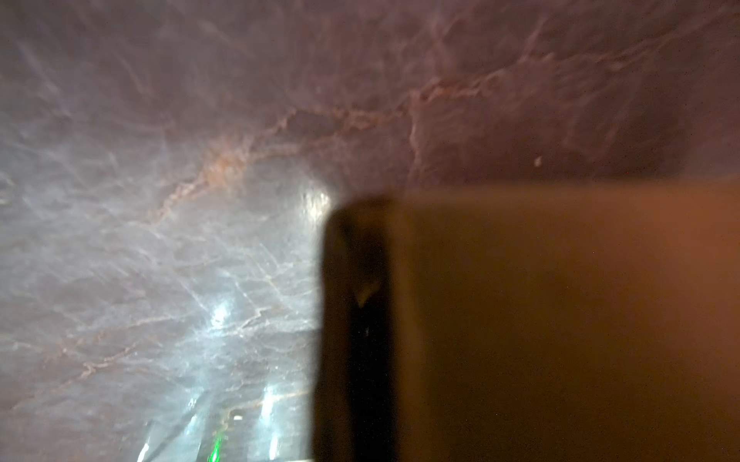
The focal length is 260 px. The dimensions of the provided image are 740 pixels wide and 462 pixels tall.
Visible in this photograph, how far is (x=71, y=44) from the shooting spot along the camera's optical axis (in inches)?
2.43

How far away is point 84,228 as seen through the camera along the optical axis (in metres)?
0.09

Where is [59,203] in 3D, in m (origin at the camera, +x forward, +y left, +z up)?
(0.085, 0.101, 0.008)

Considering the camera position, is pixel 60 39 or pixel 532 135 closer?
pixel 60 39

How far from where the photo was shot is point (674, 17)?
0.233 ft

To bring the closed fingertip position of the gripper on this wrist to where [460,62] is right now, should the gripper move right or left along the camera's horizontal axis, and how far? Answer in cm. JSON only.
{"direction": "right", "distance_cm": 2.7}

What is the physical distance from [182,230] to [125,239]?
22mm

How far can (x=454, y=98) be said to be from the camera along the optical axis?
0.08 meters

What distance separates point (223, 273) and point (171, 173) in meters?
0.04

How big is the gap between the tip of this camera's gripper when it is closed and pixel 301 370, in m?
0.10

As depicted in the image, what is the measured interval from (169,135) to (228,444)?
28.7 cm

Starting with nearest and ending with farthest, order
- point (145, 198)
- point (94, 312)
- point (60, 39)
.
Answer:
point (60, 39)
point (145, 198)
point (94, 312)

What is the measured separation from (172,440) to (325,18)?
0.32m

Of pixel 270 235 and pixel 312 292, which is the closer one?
pixel 270 235

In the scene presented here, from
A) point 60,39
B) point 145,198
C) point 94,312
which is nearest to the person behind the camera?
point 60,39

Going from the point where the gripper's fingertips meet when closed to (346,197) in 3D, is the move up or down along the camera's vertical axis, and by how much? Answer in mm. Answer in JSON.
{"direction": "up", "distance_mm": 62}

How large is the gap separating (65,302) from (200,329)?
5.3 centimetres

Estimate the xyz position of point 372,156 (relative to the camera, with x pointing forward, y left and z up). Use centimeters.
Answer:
(8.6, -0.2, 2.3)

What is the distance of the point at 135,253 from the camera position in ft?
0.33

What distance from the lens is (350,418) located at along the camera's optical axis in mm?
70

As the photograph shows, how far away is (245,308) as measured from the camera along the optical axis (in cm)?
12.8

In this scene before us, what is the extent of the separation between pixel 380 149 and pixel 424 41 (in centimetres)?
3.0

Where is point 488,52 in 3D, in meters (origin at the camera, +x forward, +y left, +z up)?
(0.071, -0.033, 0.045)

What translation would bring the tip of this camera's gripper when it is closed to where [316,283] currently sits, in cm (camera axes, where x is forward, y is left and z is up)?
(2.8, 2.3, 2.7)

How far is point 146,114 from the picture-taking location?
2.85 inches

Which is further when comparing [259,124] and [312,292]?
[312,292]

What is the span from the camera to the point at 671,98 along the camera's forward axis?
8.5 centimetres
